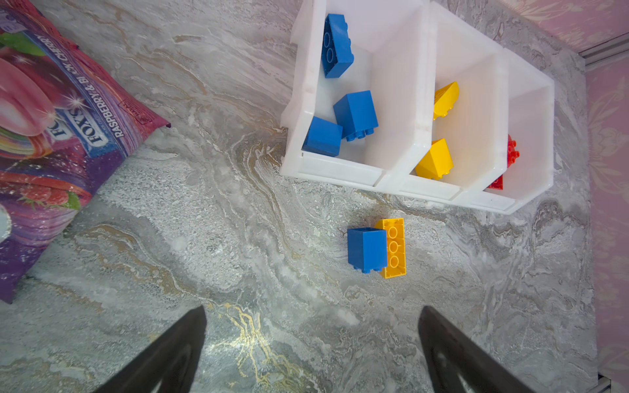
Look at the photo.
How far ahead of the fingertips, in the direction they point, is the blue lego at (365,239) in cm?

12.7 cm

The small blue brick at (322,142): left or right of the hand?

right

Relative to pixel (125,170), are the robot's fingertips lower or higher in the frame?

lower

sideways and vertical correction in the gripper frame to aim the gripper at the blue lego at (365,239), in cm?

5.7 cm right; 6.0 cm down

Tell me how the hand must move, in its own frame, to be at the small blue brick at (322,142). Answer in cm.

1.1 cm right; 2.7 cm up; 17.1 cm forward

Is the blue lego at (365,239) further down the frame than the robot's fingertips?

no

